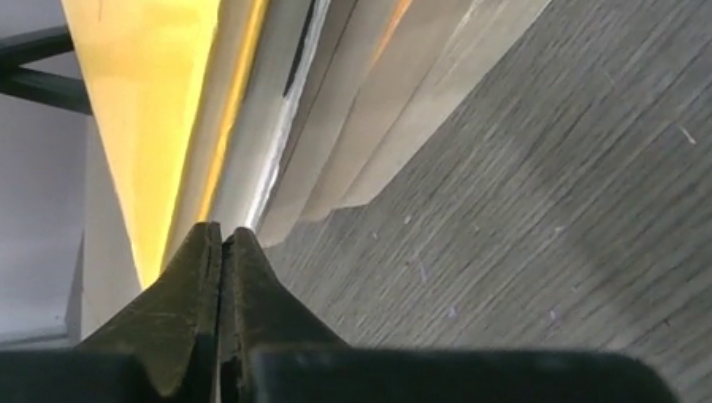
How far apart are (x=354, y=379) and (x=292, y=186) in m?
0.18

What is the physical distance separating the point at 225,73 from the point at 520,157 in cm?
9.6

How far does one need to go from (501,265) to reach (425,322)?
43 mm

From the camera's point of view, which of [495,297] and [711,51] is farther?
[495,297]

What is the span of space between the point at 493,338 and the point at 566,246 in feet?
0.14

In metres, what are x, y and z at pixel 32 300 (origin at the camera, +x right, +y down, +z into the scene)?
(-0.412, 0.129, 0.829)

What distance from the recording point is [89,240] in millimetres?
590

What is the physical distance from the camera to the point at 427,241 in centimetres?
24.4

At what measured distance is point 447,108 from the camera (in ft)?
0.73

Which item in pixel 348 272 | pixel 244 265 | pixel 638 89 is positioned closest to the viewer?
pixel 244 265

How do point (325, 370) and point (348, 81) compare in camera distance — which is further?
point (348, 81)

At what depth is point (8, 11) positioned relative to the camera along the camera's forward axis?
1.639 ft

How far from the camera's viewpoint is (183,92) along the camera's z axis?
15.4 centimetres

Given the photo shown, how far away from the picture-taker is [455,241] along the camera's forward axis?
0.23 m

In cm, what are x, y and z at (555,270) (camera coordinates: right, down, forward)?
(5.3, 1.8, 20.0)

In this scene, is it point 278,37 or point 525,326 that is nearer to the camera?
point 278,37

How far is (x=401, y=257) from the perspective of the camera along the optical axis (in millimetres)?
256

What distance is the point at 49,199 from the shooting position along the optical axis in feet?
2.27

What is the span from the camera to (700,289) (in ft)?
0.55

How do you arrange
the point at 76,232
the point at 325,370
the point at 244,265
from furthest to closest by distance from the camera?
the point at 76,232, the point at 244,265, the point at 325,370

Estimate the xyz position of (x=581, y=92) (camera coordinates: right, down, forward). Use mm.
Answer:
(57, -28, 187)
